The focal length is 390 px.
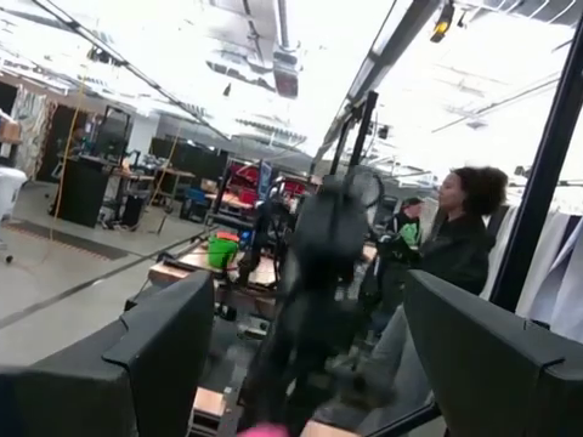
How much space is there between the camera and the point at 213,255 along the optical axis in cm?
212.9

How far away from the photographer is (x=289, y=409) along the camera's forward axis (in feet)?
1.060

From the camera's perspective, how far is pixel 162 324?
0.231 ft

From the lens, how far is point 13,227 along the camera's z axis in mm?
4384

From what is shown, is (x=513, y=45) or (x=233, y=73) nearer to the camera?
(x=513, y=45)

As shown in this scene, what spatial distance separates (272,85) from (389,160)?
1.883 meters

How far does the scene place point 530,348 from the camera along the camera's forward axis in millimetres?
66

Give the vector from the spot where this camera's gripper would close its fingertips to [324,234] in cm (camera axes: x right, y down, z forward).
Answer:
(2.1, -0.6, 22.3)

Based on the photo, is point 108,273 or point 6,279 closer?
point 6,279

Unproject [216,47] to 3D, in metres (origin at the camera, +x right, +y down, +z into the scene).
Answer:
(-1.005, -2.290, 5.248)

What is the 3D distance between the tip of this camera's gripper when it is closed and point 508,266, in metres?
0.704

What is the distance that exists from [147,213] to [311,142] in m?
2.628

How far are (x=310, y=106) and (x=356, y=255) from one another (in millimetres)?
5396

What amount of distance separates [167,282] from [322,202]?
1538 millimetres

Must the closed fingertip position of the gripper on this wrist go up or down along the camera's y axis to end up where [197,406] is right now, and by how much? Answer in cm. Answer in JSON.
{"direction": "down", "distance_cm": 36.6}

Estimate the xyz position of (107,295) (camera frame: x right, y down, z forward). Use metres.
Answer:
(-1.631, 0.683, 3.412)

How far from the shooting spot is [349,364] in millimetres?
334

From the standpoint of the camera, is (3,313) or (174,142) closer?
(3,313)

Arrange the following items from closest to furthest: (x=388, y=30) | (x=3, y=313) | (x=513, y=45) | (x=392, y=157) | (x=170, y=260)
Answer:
(x=170, y=260), (x=388, y=30), (x=3, y=313), (x=513, y=45), (x=392, y=157)

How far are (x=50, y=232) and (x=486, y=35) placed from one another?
5098 mm

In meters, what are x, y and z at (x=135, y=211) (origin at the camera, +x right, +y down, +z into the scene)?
(-2.294, -0.099, 5.696)

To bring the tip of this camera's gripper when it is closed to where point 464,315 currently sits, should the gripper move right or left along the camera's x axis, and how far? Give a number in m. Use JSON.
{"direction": "right", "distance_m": 0.028}

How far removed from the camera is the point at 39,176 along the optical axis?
5189 millimetres

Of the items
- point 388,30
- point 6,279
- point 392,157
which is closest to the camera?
point 388,30

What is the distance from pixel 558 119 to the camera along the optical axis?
68.5 centimetres

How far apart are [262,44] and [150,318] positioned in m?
5.321

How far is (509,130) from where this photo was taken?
4791mm
